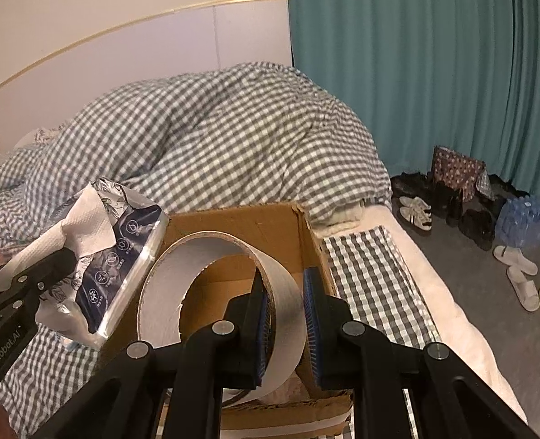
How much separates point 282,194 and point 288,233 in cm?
11.4

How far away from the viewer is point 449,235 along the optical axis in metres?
1.27

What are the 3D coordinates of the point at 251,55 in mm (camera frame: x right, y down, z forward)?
(-92, -731, 1103)

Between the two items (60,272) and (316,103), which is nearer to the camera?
(60,272)

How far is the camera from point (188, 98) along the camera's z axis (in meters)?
0.49

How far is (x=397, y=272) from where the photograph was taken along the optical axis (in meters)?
0.41

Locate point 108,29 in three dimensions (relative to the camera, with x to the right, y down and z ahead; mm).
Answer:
(-790, -877, 931)

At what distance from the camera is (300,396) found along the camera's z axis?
262 mm

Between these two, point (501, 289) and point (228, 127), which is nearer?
point (228, 127)

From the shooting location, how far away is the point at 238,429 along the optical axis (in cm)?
18.0

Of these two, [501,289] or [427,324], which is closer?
[427,324]

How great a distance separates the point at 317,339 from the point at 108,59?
1467mm

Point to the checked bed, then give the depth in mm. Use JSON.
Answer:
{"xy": [378, 282], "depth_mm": 406}

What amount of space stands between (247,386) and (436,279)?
431 millimetres

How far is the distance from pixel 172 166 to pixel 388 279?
0.42m

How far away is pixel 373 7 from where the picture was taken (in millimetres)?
1013

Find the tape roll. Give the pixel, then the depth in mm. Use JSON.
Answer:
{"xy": [215, 273], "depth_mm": 443}

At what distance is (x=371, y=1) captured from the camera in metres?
0.99

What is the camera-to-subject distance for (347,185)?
1.588 ft
